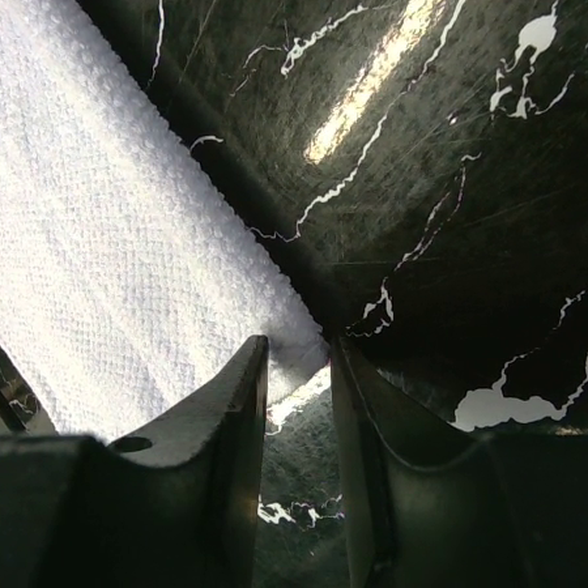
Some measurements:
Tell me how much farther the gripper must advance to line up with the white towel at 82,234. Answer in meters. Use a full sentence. In the pointing direction, the distance still to close between the jaws and the white towel at 82,234 is 0.060 meters.
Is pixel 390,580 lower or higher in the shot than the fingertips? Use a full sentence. In the shot, pixel 390,580 appears lower than the fingertips.
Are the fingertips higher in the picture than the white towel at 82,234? No.
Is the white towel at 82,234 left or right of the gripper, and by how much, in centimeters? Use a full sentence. Lining my fingers up with the white towel at 82,234 takes a sideways move of 8.4 centimeters left.
